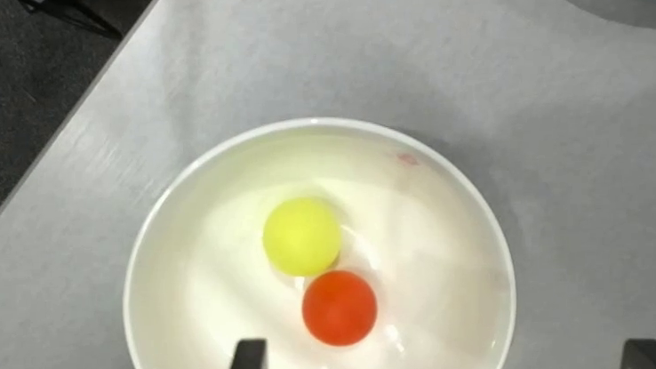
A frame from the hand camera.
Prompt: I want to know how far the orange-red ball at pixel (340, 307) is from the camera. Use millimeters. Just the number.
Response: 328

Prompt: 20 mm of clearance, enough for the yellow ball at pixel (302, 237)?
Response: No.

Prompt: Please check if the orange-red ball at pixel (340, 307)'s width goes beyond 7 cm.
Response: No.

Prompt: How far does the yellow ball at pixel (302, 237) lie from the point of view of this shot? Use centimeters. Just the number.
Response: 31.6

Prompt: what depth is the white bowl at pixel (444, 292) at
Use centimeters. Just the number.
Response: 33.3

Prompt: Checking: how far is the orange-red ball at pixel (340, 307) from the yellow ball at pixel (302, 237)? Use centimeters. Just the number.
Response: 4.1

